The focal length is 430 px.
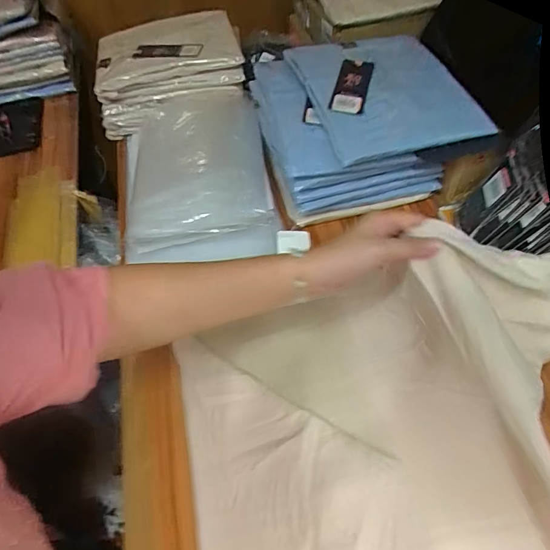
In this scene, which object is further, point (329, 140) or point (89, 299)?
point (329, 140)

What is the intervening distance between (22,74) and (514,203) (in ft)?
3.03

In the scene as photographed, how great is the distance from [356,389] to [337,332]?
75 mm

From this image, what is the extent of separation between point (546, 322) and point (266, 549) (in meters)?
0.37

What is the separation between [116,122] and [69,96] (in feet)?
0.74

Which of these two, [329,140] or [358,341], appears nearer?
[358,341]

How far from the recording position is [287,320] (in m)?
0.53

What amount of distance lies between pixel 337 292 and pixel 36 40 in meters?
0.77

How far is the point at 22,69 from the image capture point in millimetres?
855

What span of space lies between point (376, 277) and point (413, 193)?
18.4cm

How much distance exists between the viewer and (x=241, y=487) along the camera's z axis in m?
0.42

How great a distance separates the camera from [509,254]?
0.43 m

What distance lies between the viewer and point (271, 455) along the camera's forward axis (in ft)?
1.41

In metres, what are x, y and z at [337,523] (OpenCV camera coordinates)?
(0.056, 0.224, 0.385)

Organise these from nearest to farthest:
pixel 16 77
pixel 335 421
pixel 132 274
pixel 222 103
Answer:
1. pixel 132 274
2. pixel 335 421
3. pixel 222 103
4. pixel 16 77

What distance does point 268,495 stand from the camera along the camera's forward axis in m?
0.41

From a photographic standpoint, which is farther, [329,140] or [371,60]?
[371,60]

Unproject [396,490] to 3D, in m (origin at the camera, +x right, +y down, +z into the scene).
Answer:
(0.113, 0.200, 0.397)

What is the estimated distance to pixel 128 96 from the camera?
74.4cm

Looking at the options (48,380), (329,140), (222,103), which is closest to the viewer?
(48,380)

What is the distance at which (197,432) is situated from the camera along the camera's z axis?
455 millimetres

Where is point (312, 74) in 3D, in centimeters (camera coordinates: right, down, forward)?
(5.4, -28.9, 61.5)

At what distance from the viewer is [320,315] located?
0.53m
